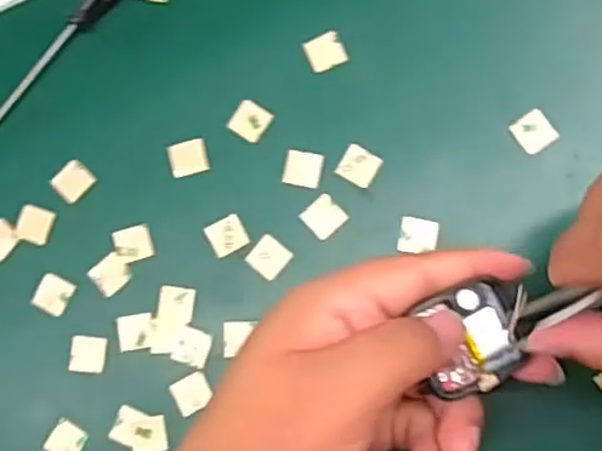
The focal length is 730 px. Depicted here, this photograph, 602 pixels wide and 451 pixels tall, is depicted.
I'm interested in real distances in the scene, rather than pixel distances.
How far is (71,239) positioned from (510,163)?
203 millimetres

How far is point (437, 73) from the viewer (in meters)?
0.33

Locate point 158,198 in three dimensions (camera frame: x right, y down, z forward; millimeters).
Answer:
(-66, -13, 341)

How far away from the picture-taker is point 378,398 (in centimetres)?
23.6

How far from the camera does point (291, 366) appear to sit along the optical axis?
23.4 centimetres

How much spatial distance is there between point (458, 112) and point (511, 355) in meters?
0.12

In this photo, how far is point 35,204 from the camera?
348mm

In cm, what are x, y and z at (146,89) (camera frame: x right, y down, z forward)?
(-7.3, -6.4, 34.8)

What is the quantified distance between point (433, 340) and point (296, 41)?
0.16 m

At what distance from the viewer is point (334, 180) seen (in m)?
0.33

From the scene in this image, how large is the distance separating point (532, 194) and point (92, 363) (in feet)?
0.69

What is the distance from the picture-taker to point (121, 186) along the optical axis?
0.34 m

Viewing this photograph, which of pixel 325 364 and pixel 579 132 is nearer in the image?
pixel 325 364

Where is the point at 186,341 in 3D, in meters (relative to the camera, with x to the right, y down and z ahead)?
(-0.051, 0.052, 0.331)

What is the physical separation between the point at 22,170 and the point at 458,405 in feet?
0.74

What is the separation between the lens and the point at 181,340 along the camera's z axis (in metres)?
0.33

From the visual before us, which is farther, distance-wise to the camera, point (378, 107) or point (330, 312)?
point (378, 107)

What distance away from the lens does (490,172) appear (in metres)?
0.32

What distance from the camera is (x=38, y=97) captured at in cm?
35.4

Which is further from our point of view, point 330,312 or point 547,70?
point 547,70

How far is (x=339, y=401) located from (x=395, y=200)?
12.0 centimetres
